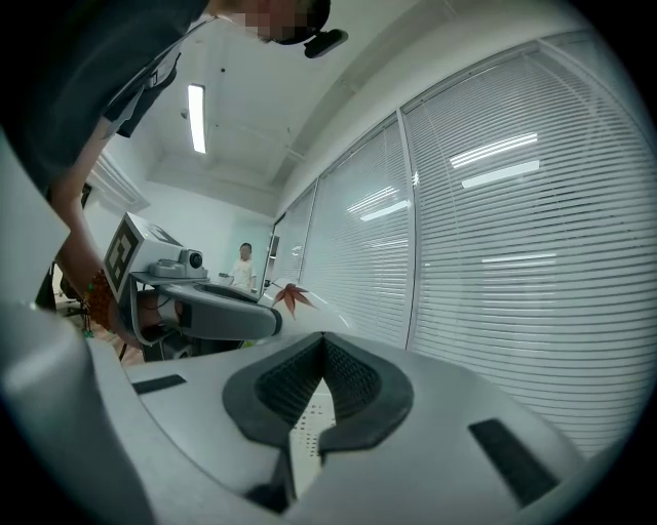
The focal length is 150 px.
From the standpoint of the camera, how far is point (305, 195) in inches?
79.52

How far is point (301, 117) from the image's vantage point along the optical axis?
5.802 feet

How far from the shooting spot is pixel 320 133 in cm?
214.4

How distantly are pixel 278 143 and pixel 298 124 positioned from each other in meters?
0.540

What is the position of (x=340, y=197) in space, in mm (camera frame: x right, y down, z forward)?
(109, -499, 1211)

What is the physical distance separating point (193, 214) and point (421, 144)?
12.436ft

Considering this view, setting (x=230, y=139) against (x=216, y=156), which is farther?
(x=216, y=156)

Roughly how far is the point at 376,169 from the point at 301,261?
41.37 inches

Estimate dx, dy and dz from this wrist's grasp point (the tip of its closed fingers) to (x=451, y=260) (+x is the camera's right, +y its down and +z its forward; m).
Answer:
(0.447, -0.044, 0.356)

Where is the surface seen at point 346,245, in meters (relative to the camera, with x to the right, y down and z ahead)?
(0.128, -0.085, 1.004)

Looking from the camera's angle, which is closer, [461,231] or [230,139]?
[461,231]

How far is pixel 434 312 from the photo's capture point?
471mm

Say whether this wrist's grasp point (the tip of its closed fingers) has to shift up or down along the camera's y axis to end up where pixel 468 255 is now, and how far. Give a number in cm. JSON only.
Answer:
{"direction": "up", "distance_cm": 6.2}

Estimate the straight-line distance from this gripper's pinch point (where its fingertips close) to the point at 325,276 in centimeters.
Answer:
101.4

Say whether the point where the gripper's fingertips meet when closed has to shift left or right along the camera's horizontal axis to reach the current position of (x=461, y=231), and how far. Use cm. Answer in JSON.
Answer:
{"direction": "right", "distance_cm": 48.8}

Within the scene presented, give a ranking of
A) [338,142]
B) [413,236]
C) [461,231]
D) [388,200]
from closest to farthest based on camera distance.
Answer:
[461,231], [413,236], [388,200], [338,142]

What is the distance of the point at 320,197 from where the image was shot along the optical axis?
1537mm

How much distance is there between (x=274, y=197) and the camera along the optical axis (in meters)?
3.505

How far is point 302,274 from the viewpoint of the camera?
145.8 cm

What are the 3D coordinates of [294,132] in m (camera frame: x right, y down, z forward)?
(-0.524, -2.014, 2.049)

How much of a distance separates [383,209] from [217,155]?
12.413 ft

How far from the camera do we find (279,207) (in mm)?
3219

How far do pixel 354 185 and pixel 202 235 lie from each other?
313.3 centimetres

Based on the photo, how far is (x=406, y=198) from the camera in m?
0.680

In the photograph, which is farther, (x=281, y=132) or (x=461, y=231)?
(x=281, y=132)

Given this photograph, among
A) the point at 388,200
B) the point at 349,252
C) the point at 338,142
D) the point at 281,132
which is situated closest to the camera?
the point at 388,200

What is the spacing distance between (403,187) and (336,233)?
0.570 m
